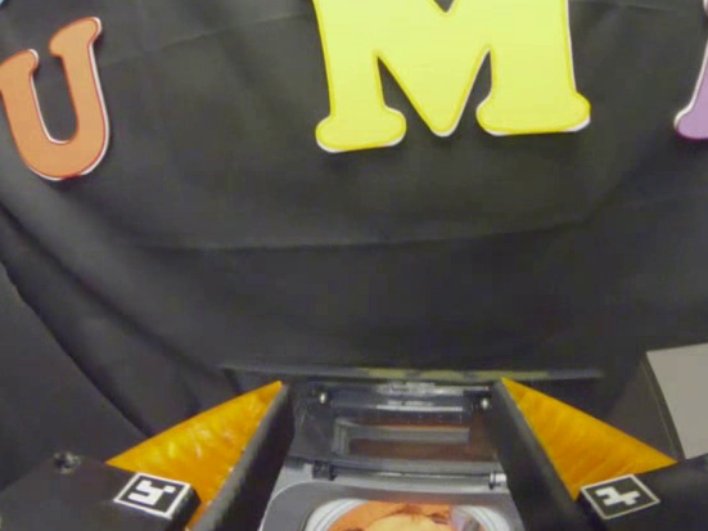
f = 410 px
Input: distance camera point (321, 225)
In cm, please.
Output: 61 cm.
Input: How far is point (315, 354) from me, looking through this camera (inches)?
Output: 32 in.
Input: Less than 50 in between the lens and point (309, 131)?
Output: Yes.
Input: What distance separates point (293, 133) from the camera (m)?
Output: 0.52 m.
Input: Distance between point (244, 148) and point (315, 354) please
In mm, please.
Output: 474 mm.
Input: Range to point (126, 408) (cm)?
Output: 96 cm.
